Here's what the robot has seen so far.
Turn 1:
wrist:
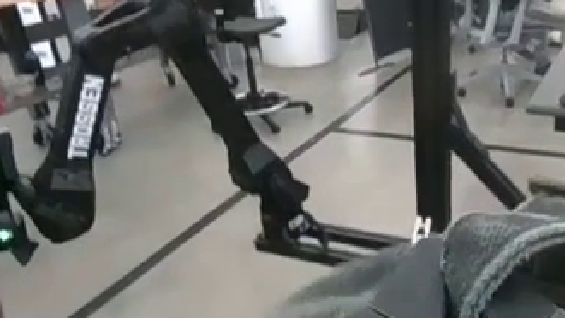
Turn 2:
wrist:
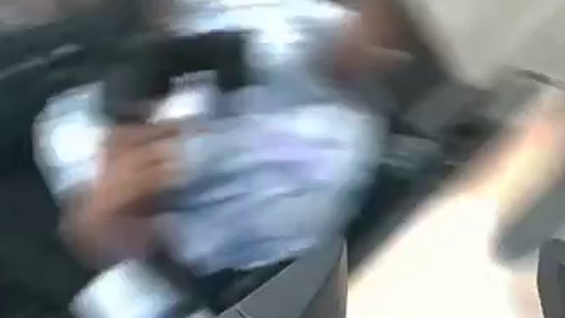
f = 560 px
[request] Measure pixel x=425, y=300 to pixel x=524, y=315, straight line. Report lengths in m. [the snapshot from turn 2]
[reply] 0.07 m
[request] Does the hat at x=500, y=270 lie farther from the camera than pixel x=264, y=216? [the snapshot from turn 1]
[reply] nope
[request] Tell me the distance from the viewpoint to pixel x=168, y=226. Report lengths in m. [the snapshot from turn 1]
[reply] 2.69 m
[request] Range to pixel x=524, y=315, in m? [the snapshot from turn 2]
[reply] 0.27 m
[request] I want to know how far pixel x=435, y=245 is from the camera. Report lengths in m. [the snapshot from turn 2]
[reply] 0.37 m
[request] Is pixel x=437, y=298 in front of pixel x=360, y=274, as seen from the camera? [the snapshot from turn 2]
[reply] yep
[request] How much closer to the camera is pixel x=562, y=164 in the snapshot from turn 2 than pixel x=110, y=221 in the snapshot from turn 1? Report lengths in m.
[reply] 2.50 m
